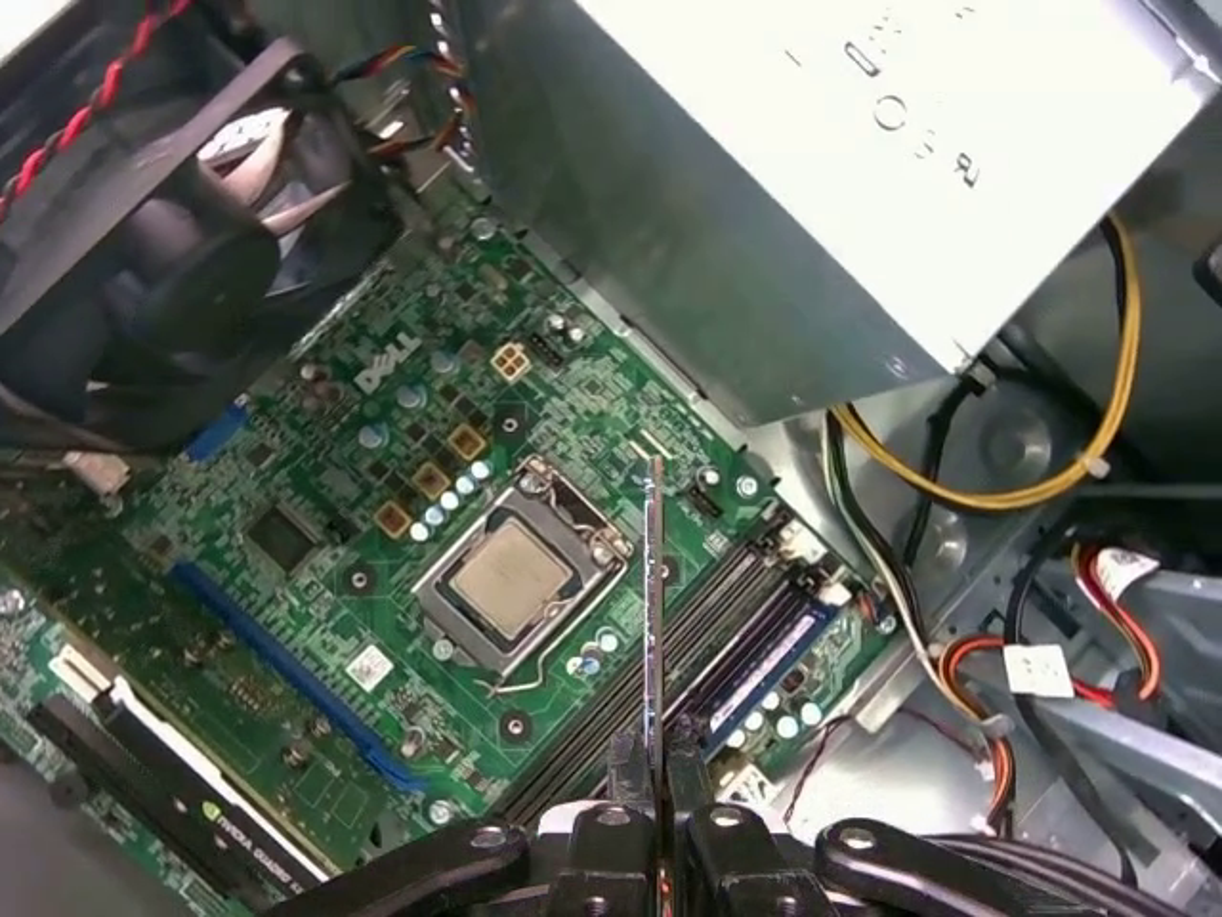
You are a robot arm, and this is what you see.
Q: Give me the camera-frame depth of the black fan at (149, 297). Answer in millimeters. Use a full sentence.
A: Looking through the camera, the black fan at (149, 297) is about 152 mm away.
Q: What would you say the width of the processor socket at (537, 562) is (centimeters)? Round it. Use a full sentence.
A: The real width of the processor socket at (537, 562) is roughly 7 cm.
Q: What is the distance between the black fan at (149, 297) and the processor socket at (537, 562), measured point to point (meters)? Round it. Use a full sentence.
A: Measured point to point, the black fan at (149, 297) and the processor socket at (537, 562) are 0.15 m apart.
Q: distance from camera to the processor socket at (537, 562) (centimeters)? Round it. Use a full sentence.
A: The distance from the camera to the processor socket at (537, 562) is 26 cm.
